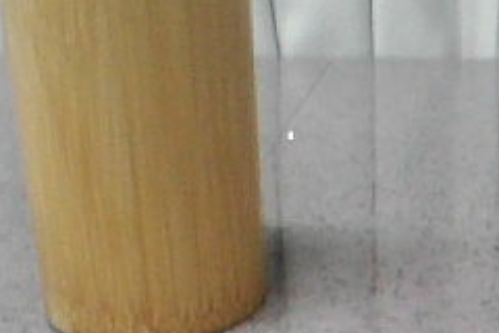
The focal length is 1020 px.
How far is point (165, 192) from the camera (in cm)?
33.0
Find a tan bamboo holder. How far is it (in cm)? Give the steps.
Position in the image: (125, 11)
Edges: (22, 143), (255, 118)
Apparent size = sqrt((255 - 22)^2 + (143 - 118)^2) = 234 px
True size ≈ 7.6 cm
Depth = focal length * true size / apparent size = 1020 * 7.6 / 234 = 33.1 cm
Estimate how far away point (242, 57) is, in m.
0.339
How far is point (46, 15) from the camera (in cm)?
30.7
